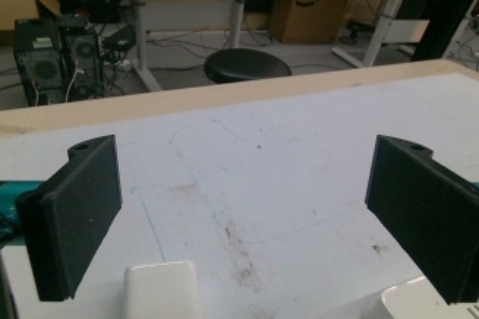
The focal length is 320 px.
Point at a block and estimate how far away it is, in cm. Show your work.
Pixel: (164, 294)
Endpoints: (125, 292), (198, 292)
Apparent span = 198 − 125 = 73 px
Actual span ≈ 4.5 cm
Distance = focal length × actual span ÷ apparent span = 320 × 4.5 ÷ 73 = 19.7 cm
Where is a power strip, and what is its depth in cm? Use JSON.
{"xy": [419, 308], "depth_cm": 20.0}
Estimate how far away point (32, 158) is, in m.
0.31
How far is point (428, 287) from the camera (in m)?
0.21
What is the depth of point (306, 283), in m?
0.24
